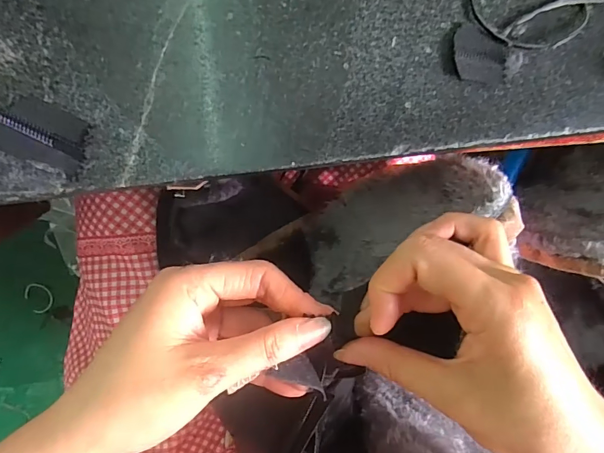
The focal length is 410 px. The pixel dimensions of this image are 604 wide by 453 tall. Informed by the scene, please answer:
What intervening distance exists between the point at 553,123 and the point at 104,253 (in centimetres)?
30.3

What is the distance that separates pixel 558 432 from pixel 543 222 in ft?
0.784

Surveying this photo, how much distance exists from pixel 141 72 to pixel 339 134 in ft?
0.325

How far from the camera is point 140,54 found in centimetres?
19.9

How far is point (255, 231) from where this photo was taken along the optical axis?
32.7 centimetres

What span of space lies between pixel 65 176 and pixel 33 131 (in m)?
0.024

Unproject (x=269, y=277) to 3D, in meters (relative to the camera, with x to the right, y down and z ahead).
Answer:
(-0.016, 0.026, 0.204)

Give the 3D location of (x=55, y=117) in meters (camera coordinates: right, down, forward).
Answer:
(-0.114, -0.050, 0.196)

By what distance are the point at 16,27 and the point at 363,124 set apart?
0.165m

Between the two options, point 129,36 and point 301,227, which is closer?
point 129,36

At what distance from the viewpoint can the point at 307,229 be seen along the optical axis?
1.126 ft

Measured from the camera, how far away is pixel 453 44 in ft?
0.681

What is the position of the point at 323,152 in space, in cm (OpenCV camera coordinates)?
(1.1, -3.7, 20.9)

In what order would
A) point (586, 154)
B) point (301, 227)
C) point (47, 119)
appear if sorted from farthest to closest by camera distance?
point (586, 154), point (301, 227), point (47, 119)

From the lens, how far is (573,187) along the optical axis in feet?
1.284

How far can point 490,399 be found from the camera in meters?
0.165

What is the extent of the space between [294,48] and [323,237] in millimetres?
165

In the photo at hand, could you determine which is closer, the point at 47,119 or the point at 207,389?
the point at 207,389

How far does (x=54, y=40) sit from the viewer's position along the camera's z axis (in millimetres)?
196

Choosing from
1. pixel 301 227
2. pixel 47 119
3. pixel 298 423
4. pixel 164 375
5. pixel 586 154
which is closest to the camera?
pixel 164 375

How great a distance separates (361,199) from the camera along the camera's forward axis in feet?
1.036

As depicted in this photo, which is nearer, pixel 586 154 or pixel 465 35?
pixel 465 35

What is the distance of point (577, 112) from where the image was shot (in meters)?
0.218
